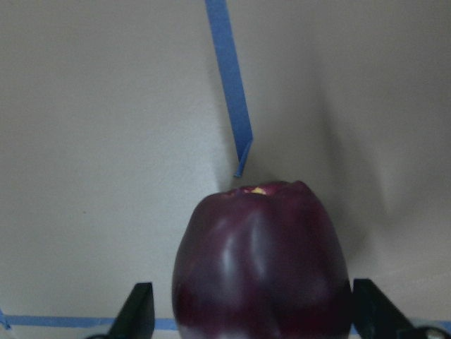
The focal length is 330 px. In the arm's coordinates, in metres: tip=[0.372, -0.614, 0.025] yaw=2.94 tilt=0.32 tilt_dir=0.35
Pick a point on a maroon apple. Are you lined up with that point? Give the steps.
Maroon apple: pixel (261, 272)
Spot straight below the gripper: (262, 258)
Offset right in the image ~ 0.010 m
Offset up in the image ~ 0.027 m (measured parallel to the ground, though from here the point appears below the landing spot)
Image right, in the arm's axes = (cos(yaw), sin(yaw)) = (cos(2.94), sin(2.94)) = (-0.980, 0.200)
Image up, in the arm's axes = (-sin(yaw), cos(yaw)) = (-0.200, -0.980)
Move = offset right * image right + offset up * image up = 0.010 * (-0.980, 0.200) + 0.027 * (-0.200, -0.980) = (-0.015, -0.024) m
Goal = tip + move = (0.372, -0.614) + (-0.015, -0.024) = (0.357, -0.638) m
Length of the move = sqrt((-0.015)**2 + (-0.024)**2) = 0.028 m
Lined up (within 0.02 m)? 0.028 >= 0.02, so no
